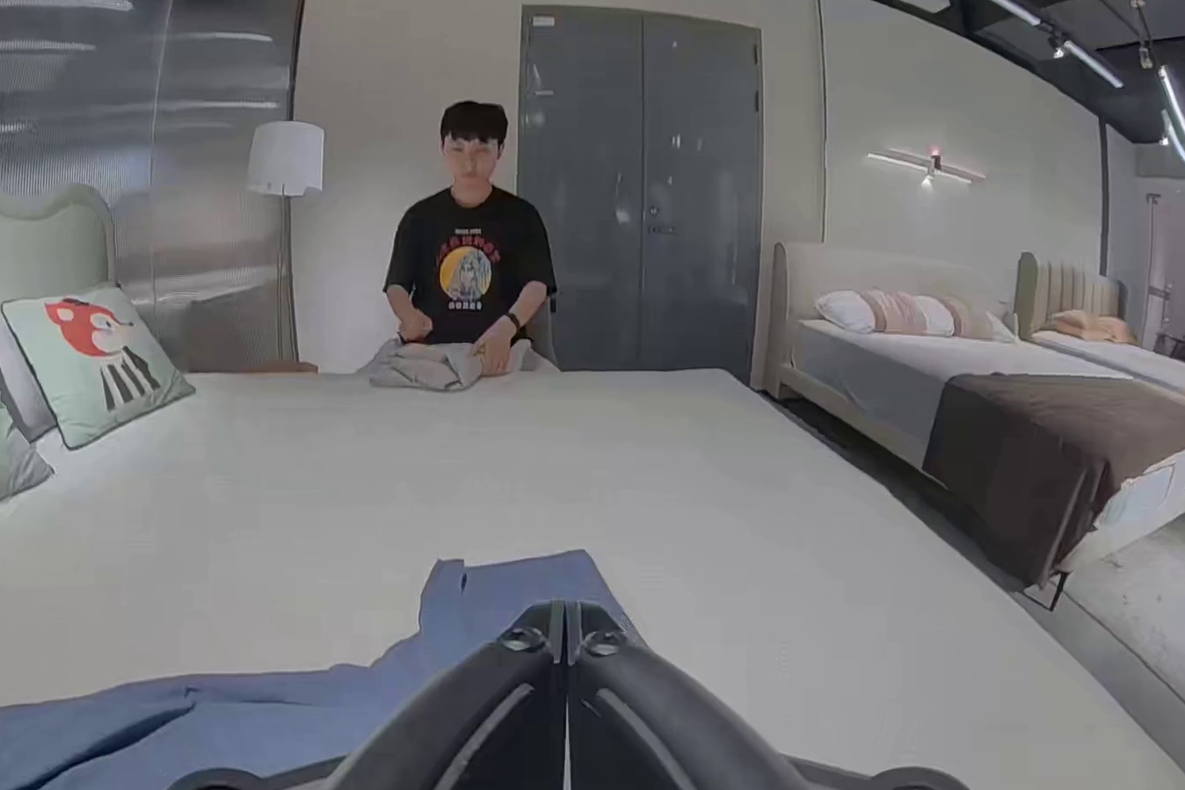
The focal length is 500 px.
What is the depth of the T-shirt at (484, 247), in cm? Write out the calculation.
True size ≈ 46.2 cm
Opposite edges: (409, 293), (538, 215)
Apparent size = √((538 - 409)² + (293 - 215)²) = 151 px
Depth = focal length × true size / apparent size = 500 × 46.2 / 151 = 153.0 cm
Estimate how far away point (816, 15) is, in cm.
240.4
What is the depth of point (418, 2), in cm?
228.8
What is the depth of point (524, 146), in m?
2.588
